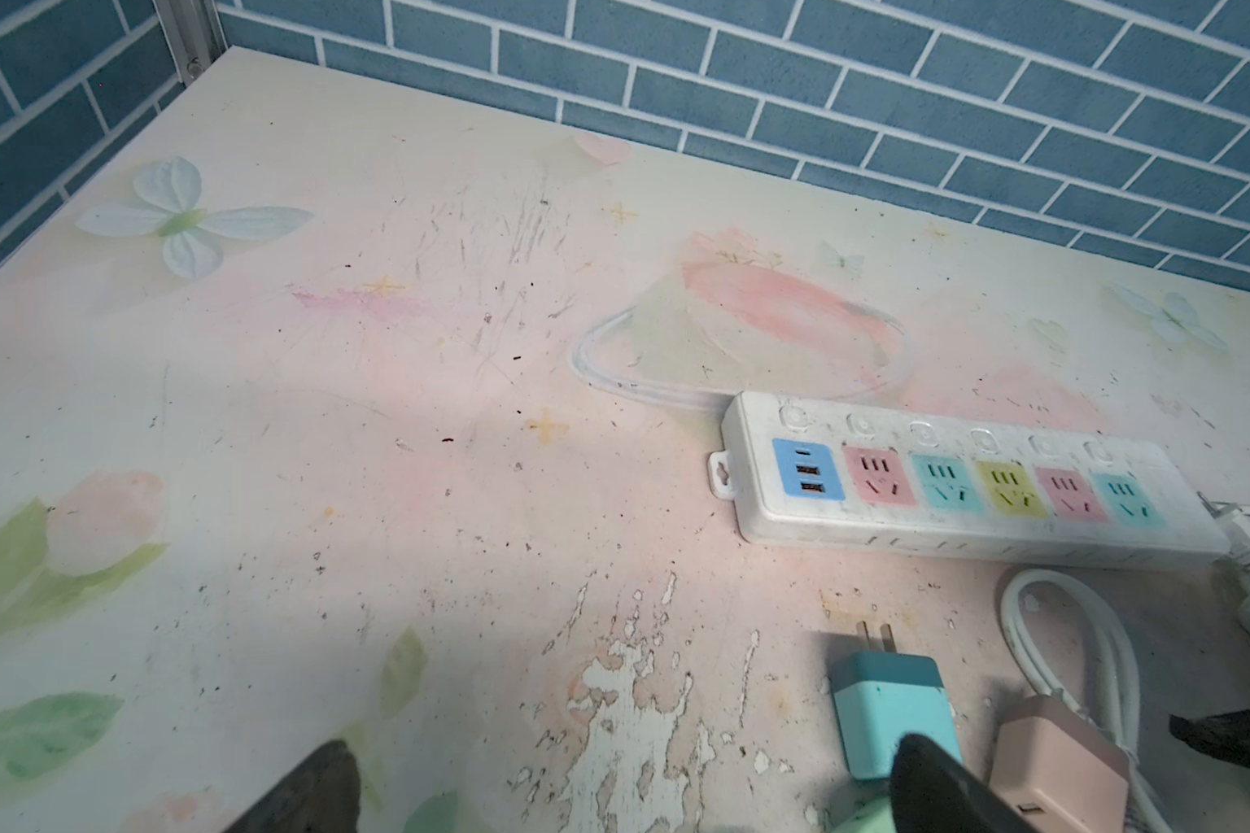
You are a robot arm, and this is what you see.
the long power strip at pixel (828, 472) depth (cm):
28.6
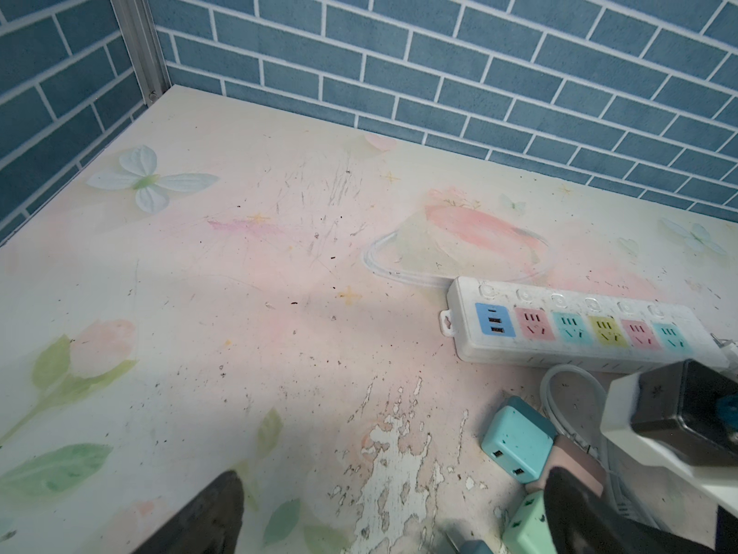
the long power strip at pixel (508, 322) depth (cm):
29.5
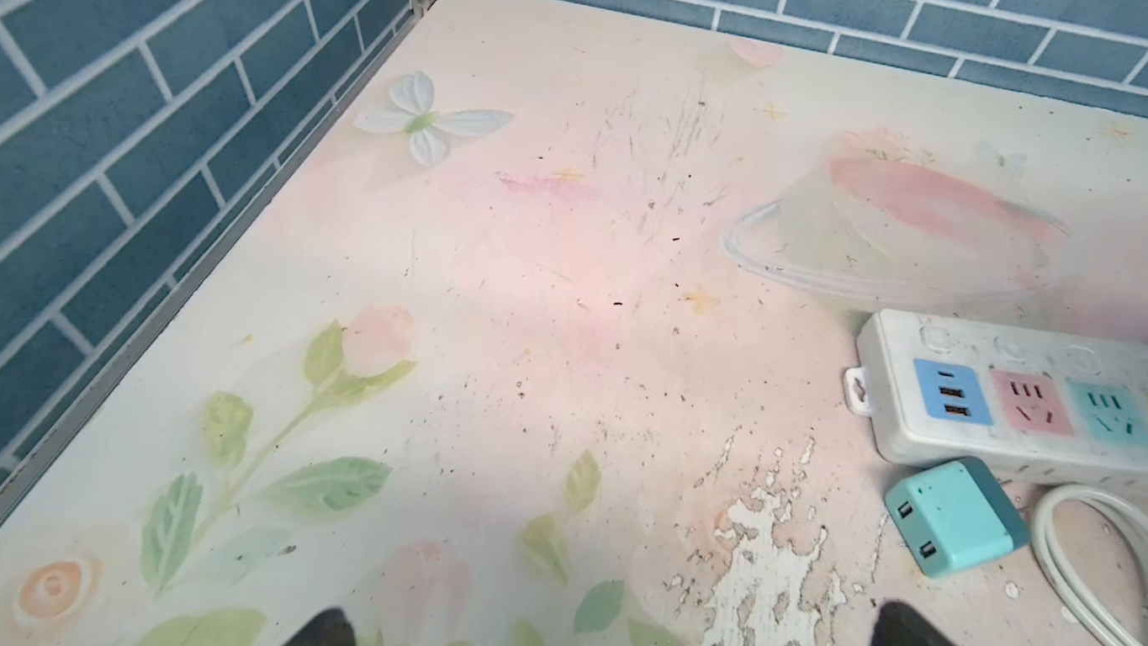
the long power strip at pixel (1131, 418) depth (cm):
29.5
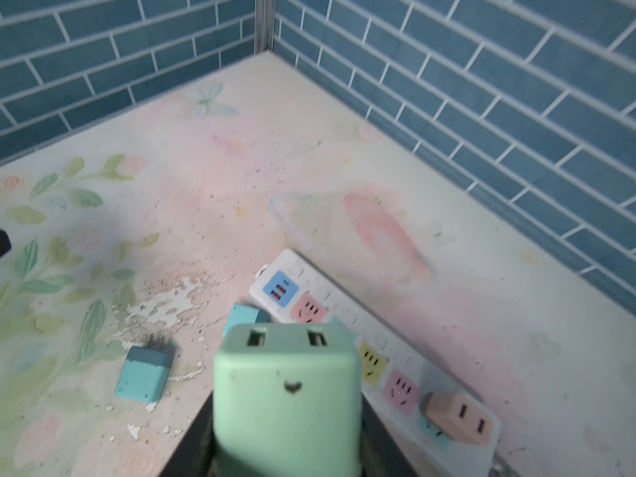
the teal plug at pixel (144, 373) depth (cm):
27.6
